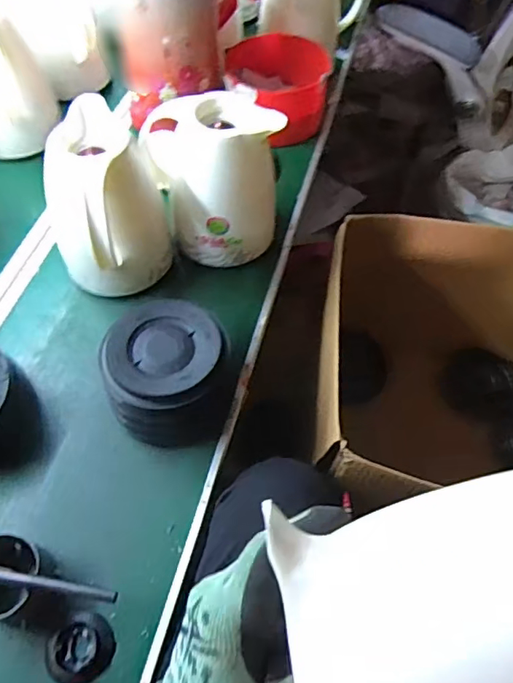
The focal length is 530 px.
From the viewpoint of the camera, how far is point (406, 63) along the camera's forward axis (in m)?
1.36

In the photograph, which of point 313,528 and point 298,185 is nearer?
point 313,528

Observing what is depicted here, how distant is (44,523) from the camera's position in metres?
0.53

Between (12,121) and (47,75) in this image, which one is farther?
(47,75)

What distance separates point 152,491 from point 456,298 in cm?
74.0

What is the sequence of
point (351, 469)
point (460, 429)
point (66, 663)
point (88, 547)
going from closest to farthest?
1. point (66, 663)
2. point (88, 547)
3. point (351, 469)
4. point (460, 429)

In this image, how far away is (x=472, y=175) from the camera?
1.41 metres

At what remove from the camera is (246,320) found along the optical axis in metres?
0.69

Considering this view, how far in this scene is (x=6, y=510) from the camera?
0.53 meters

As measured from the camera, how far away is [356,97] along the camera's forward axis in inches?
62.41

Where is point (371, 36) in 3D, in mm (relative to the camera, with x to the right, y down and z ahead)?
(283, -755, 1304)

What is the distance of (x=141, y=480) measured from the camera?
1.835 ft

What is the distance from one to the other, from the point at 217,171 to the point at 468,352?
65.6cm

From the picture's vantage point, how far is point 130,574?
0.51m

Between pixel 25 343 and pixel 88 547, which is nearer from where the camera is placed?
pixel 88 547

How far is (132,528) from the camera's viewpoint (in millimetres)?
536

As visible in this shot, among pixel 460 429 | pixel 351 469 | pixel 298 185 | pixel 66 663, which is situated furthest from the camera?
pixel 460 429

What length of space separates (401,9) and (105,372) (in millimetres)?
1104

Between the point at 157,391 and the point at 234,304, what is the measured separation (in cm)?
20.6

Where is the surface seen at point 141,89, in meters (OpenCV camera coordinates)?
(-0.179, -0.392, 0.820)

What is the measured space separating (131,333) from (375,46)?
1.13 m

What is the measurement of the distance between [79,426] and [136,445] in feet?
0.22

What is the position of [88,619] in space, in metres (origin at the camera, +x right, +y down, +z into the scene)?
(-0.153, 0.254, 0.482)
